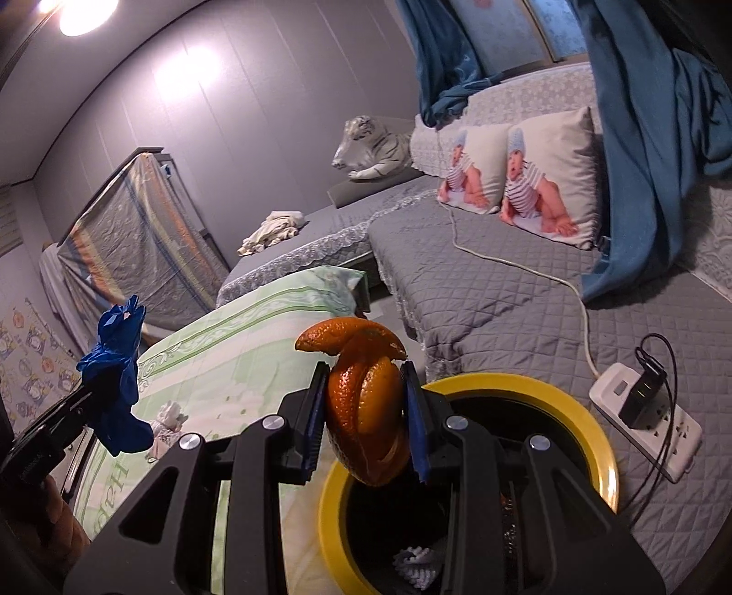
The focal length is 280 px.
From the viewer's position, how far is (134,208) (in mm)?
1496

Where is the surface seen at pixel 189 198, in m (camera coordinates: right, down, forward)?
(-1.543, -0.868, 2.003)

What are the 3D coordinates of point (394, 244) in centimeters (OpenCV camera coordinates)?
(10.0, -18.8, 97.9)

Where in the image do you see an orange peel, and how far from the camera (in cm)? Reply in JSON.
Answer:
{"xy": [366, 412], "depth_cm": 9.5}

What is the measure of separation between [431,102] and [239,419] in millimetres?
1763

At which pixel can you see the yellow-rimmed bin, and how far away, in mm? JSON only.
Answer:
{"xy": [590, 430], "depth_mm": 172}

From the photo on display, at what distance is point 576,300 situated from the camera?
1.421 feet

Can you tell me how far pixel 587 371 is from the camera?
0.305 meters

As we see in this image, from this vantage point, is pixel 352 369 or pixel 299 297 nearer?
pixel 352 369

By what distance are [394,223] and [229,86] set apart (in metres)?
1.979

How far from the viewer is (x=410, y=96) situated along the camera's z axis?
6.303ft

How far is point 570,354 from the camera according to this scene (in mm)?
344

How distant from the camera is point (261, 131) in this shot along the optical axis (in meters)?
1.891

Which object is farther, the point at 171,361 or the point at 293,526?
the point at 171,361

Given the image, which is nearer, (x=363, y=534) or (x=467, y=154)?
(x=363, y=534)

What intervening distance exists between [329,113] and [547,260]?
6.801 ft

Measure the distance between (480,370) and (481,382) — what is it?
0.605 feet

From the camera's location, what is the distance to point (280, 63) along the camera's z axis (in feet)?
5.373

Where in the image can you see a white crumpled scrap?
(419, 565)

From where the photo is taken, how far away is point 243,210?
7.094 ft
